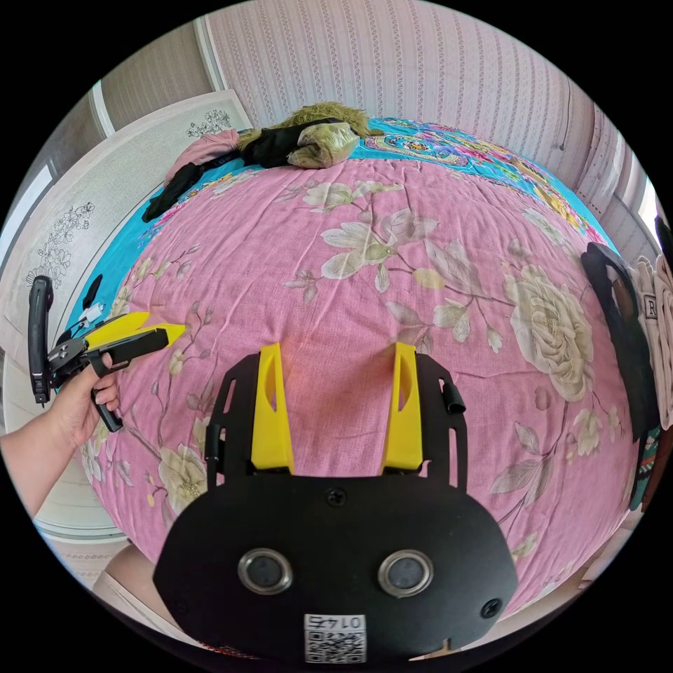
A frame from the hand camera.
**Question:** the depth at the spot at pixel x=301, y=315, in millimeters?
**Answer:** 185 millimeters, roughly.

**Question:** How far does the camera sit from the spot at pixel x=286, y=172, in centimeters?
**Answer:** Maybe 35.1 centimeters.

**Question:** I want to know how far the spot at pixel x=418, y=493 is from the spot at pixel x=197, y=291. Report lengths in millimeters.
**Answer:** The distance is about 288 millimeters.

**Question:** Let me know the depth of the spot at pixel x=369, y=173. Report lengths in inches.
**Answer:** About 12.1 inches.

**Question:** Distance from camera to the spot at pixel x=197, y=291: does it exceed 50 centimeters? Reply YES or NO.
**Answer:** NO.

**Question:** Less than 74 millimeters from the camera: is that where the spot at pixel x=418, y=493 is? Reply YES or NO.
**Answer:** YES.

